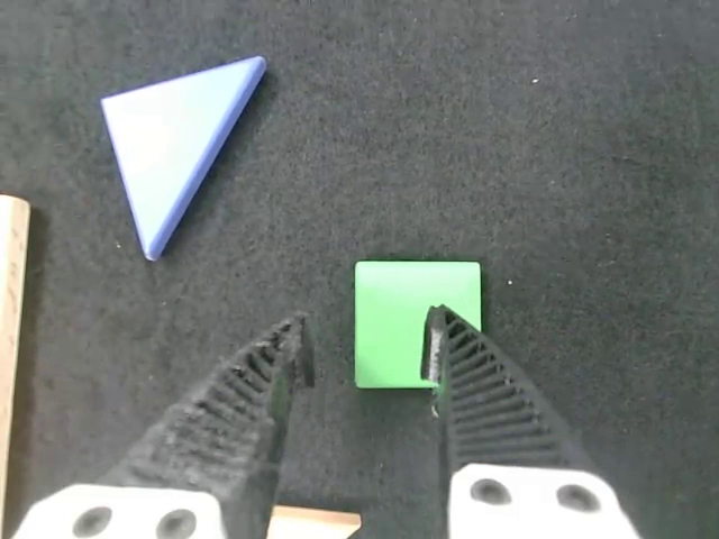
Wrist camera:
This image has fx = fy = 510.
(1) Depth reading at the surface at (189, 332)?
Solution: about 15.0 cm
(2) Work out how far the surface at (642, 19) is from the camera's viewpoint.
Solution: about 15.9 cm
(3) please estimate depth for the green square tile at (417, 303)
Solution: about 14.4 cm
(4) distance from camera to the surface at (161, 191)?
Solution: about 14.6 cm
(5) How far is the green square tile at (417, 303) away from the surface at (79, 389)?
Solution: about 10.1 cm
